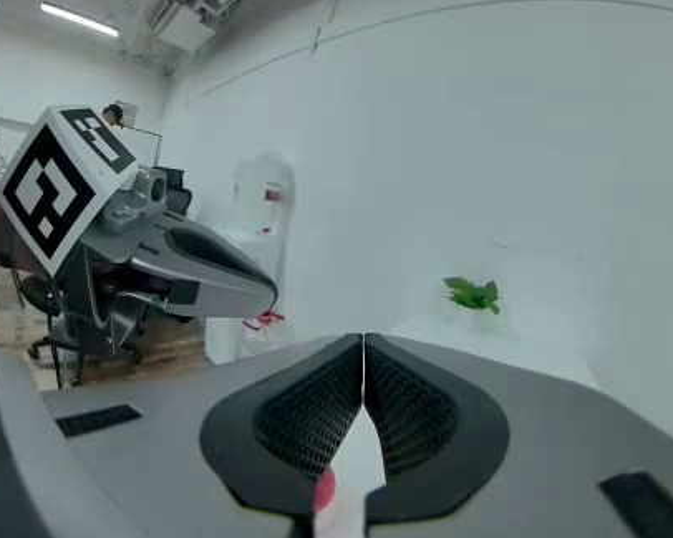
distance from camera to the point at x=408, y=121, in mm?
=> 882 mm
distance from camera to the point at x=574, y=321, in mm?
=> 615 mm
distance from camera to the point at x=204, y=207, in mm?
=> 2057 mm
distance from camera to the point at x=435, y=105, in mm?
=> 801 mm
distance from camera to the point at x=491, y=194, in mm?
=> 735 mm
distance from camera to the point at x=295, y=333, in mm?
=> 1415 mm
